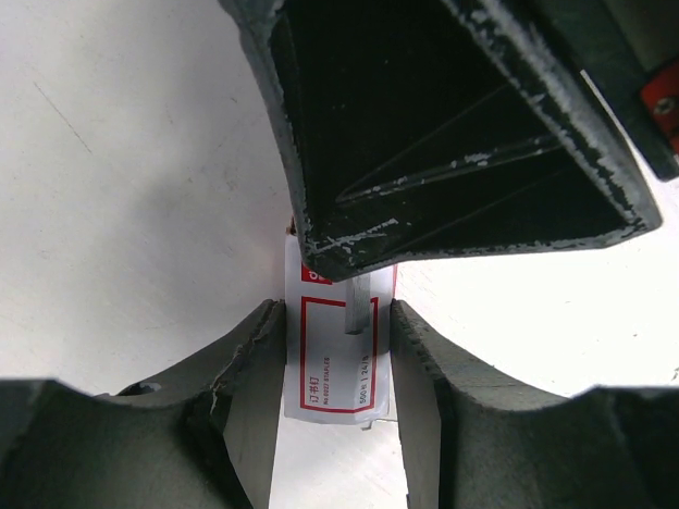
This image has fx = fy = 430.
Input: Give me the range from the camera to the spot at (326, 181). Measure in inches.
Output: 3.4 inches
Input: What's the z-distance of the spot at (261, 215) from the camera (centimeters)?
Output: 14.2 centimeters
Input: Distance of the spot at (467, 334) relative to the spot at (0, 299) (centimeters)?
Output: 16.4 centimeters
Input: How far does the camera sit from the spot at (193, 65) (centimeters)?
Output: 12.8 centimeters
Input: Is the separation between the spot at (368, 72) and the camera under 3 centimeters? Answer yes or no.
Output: no
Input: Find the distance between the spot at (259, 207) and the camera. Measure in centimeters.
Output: 14.1 centimeters
